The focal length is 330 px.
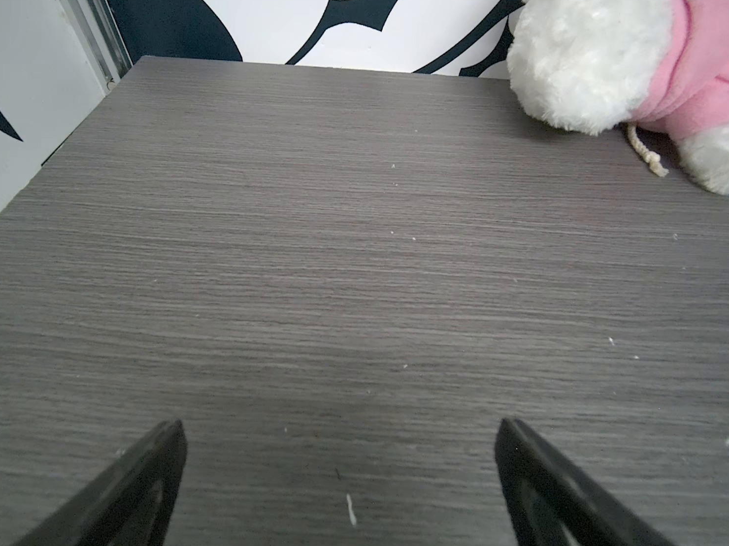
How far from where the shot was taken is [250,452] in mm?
144

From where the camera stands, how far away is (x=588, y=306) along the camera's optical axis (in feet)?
0.686

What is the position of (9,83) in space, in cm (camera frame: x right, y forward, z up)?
(-30.8, 24.8, 15.3)

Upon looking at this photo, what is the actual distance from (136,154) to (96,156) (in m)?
0.034

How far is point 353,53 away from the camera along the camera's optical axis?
367 mm

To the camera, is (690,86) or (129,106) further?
(129,106)

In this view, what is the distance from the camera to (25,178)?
0.258 meters

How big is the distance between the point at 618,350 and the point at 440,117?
230mm

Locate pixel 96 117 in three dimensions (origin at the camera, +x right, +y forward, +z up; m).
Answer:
(-0.257, 0.285, 0.140)

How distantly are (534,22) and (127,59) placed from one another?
16.58 inches

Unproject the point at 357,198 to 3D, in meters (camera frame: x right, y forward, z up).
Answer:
(-0.006, 0.243, 0.052)

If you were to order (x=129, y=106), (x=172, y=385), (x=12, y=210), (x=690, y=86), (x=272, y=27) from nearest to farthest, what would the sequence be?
1. (x=172, y=385)
2. (x=12, y=210)
3. (x=690, y=86)
4. (x=129, y=106)
5. (x=272, y=27)

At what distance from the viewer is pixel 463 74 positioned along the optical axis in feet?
1.313

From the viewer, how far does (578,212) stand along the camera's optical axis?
0.256 meters

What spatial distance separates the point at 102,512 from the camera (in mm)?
62

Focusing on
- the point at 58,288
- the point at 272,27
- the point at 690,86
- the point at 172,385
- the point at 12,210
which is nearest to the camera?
the point at 172,385

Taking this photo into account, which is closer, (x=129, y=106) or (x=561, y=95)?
(x=561, y=95)

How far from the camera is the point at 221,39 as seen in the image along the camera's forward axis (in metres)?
0.346

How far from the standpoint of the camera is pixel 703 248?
24.7 centimetres

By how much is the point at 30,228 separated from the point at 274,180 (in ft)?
0.554

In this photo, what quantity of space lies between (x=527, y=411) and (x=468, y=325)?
0.150ft

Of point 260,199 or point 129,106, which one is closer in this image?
point 260,199

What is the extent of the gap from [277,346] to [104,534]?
11.0 cm
